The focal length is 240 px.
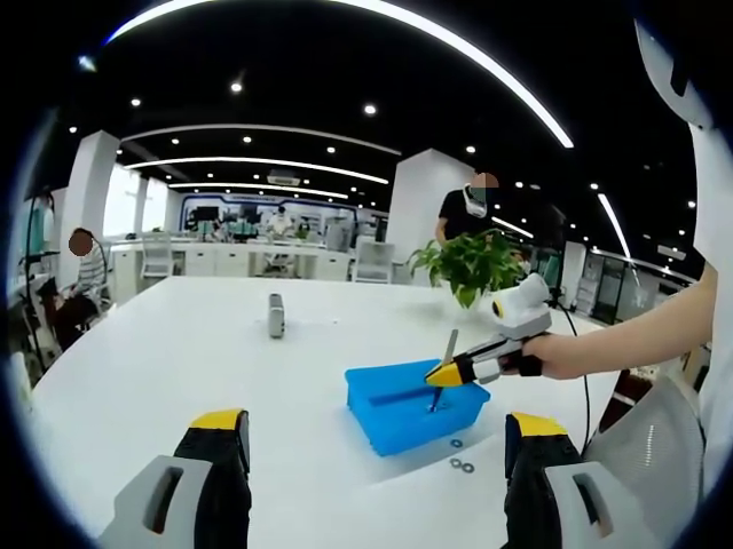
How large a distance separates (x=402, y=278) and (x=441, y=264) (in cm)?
239.7

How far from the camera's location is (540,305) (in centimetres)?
25.2

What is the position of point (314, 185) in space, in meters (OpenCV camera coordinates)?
(-1.449, -2.498, 4.851)

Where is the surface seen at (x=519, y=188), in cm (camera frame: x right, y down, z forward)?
(249.6, -195.1, 345.6)

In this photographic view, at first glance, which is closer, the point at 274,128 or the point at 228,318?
the point at 228,318

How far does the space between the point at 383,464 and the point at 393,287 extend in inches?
41.26

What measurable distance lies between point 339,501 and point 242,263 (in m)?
2.613

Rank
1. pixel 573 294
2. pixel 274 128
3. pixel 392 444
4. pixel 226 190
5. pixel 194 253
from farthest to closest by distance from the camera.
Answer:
1. pixel 226 190
2. pixel 573 294
3. pixel 274 128
4. pixel 194 253
5. pixel 392 444

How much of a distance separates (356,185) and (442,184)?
252.3 cm

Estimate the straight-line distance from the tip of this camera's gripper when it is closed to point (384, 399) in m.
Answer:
0.230

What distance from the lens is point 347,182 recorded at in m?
4.901

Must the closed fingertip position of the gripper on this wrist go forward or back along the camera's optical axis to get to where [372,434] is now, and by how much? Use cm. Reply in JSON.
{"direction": "forward", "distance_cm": 11.7}

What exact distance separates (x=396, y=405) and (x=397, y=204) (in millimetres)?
3761

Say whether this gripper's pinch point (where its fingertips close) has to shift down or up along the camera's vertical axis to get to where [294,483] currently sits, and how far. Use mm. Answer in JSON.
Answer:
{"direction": "down", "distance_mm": 119}

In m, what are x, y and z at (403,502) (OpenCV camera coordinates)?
(0.023, 0.194, 0.166)

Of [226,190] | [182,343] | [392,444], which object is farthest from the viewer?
[226,190]

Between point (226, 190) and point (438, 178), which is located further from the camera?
point (226, 190)

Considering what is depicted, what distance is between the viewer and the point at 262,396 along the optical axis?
288 mm

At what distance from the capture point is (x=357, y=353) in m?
0.471

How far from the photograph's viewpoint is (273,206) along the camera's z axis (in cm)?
486.2

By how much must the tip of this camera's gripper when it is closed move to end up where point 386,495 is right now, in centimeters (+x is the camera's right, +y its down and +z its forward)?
(0.3, 13.1, 5.8)

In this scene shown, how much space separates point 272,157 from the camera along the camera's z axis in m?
3.906

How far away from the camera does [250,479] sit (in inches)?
6.14

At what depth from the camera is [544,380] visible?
0.424 metres

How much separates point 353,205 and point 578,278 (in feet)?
17.871

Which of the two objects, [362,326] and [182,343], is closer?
[182,343]

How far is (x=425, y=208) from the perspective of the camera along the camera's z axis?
3044 millimetres
